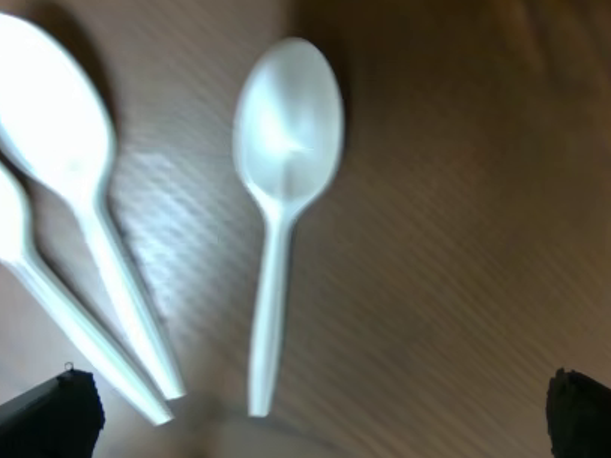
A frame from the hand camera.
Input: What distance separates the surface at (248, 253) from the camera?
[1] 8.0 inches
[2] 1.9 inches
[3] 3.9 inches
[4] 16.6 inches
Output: 1
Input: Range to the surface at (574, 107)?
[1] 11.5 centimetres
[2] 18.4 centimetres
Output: 2
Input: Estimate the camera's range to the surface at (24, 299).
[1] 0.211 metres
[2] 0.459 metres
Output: 1
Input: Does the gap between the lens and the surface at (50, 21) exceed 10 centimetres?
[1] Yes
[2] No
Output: 1
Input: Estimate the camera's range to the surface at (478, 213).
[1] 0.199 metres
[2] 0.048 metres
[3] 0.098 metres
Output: 1
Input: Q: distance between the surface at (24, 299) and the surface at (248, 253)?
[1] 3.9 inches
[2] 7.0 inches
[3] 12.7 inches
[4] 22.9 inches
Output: 1
